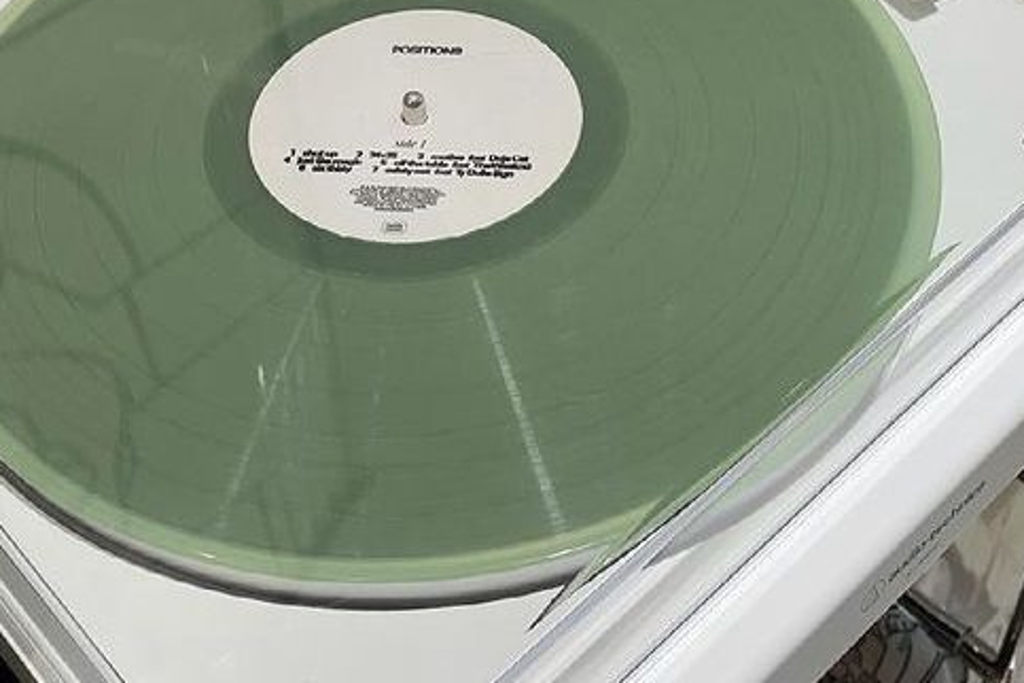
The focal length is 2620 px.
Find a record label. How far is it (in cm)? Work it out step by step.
Position in the image: (414, 126)
Edges: (249, 147), (579, 104)
Span in the image = sqrt((579 - 249)^2 + (147 - 104)^2) = 333 px
Real span ≈ 10.0 cm
Distance = focal length * real span / span in the image = 2620 * 10.0 / 333 = 78.7 cm
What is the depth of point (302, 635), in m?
0.686
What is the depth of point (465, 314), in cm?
73.5
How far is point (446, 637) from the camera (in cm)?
68.4
